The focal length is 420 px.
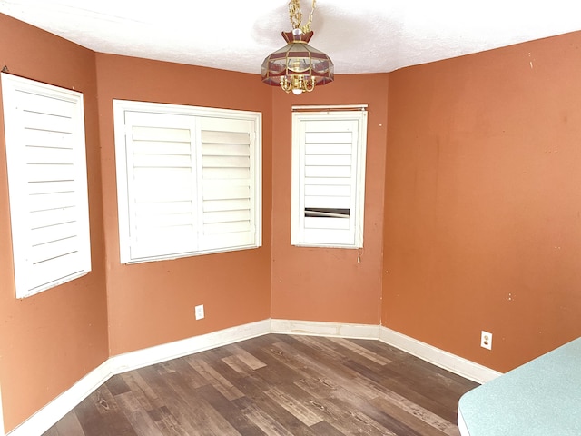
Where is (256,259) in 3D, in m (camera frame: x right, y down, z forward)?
(-0.31, 0.38, 3.83)

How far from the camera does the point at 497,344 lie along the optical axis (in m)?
2.91

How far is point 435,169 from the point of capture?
3268 millimetres

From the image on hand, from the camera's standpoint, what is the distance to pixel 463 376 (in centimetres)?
313

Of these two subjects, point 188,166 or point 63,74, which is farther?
point 188,166

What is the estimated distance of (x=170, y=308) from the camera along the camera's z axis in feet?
11.1

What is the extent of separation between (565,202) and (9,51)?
327 centimetres

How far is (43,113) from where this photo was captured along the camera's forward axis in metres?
2.45

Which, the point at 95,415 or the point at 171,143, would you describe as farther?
the point at 171,143

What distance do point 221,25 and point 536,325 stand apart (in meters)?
2.71

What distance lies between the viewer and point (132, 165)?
3092mm

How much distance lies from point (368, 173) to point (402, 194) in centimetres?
37

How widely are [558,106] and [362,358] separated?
7.57 feet

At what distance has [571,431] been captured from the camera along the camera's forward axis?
1028 mm

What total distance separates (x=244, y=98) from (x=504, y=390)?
3003mm

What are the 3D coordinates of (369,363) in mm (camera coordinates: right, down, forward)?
(642, 1178, 3361)

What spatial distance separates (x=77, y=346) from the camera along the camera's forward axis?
2.81 metres

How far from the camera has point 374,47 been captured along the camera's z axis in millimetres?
2830

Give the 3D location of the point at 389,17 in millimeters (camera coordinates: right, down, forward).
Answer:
(541, -1090, 2264)

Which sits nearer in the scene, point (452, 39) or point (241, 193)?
point (452, 39)

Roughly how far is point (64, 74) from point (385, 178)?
8.38 feet
